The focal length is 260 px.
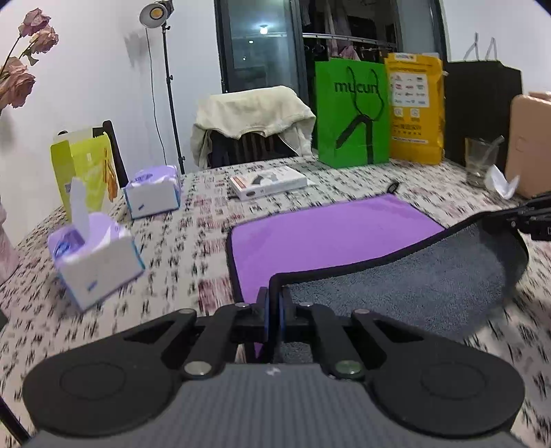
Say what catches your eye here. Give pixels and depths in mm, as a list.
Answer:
- black-and-red patterned tablecloth (179, 248): 327 mm
- towel (327, 234): 317 mm
- white-and-lilac tissue box (96, 262): 224 mm

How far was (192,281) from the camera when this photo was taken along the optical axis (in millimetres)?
263

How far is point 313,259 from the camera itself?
0.904 ft

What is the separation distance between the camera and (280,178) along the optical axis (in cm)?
47.9

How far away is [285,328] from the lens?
9.2cm

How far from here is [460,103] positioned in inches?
21.18

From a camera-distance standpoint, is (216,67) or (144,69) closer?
(144,69)

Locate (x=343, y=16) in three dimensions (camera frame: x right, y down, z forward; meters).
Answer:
(0.888, -2.750, 2.394)

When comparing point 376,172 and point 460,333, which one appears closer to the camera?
point 460,333

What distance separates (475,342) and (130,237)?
0.35 m

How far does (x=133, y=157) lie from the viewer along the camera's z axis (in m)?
1.22

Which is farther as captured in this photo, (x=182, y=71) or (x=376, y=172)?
(x=182, y=71)

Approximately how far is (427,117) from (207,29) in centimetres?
171.8

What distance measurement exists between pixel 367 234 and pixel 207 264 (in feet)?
0.65

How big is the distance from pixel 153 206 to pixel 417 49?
278.0 cm

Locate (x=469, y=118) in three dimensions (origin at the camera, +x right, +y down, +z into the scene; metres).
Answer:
(0.545, -0.310, 0.517)

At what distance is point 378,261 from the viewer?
9.07 inches

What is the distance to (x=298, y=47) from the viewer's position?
67.26 inches
